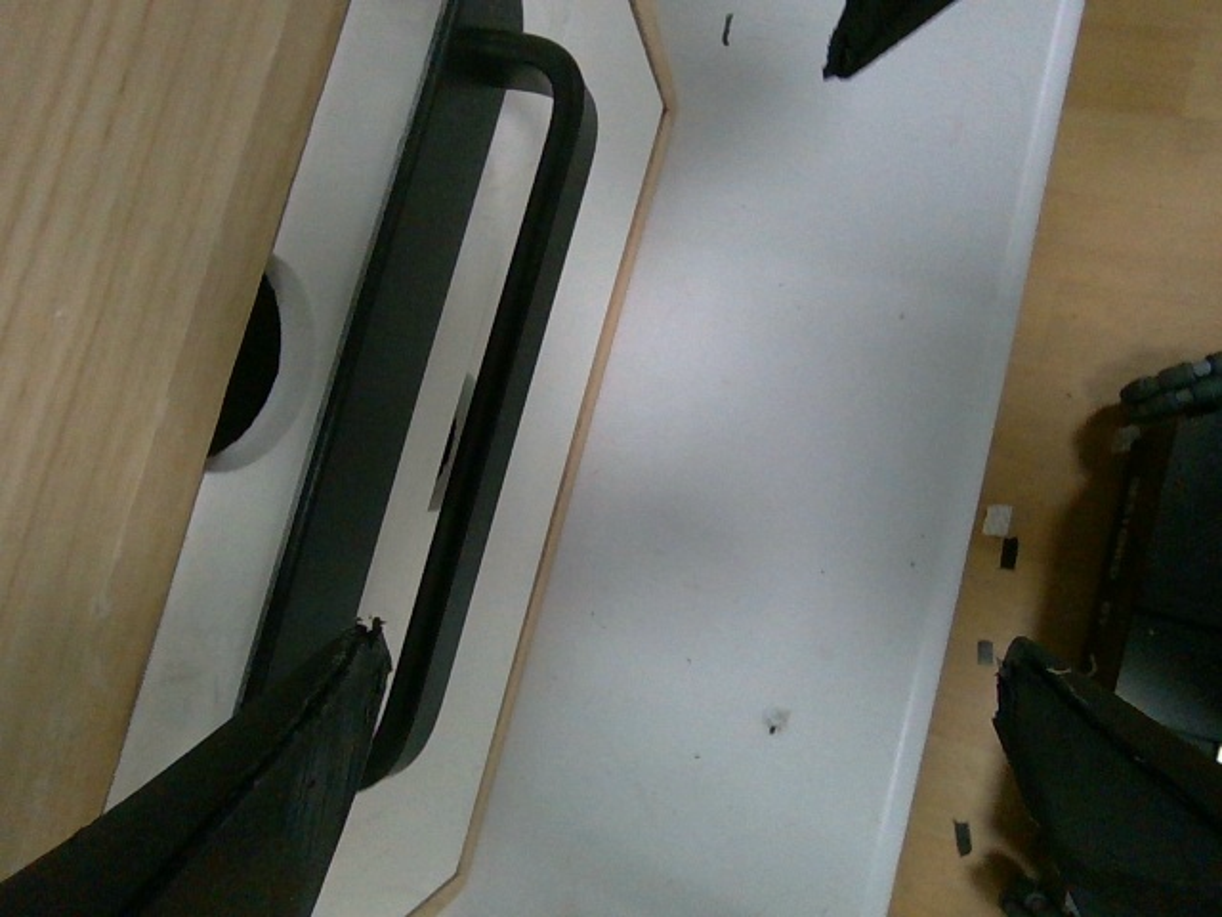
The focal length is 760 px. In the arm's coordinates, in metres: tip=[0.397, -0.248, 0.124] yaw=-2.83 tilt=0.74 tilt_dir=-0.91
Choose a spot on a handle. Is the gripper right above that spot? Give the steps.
Handle: at (487, 365)
Where the gripper would land: (781, 608)
Gap right in the image ≈ -0.051 m
Gap up in the image ≈ 0.053 m
Image right, in the arm's axes = (cos(yaw), sin(yaw)) = (cos(-2.83), sin(-2.83)) = (-0.952, -0.307)
Image up, in the arm's axes = (-sin(yaw), cos(yaw)) = (0.307, -0.952)
Move = gap right × image right + gap up × image up = -0.051 × (-0.952, -0.307) + 0.053 × (0.307, -0.952) = (0.065, -0.035) m
Goal = tip + move = (0.397, -0.248) + (0.065, -0.035) = (0.462, -0.283) m
Length of the move = √(0.065² + (-0.035)²) = 0.074 m
Lined up (within 0.02 m)? 0.074 ≥ 0.02, so no
